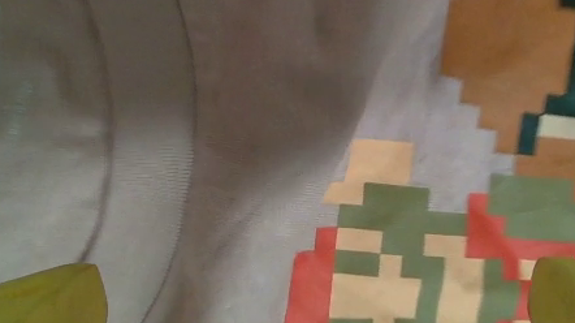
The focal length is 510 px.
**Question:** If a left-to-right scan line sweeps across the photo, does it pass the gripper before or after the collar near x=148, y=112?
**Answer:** After.

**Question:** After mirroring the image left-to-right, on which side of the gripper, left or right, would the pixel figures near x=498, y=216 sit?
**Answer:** Left.

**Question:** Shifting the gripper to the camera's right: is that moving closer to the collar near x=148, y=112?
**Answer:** No.

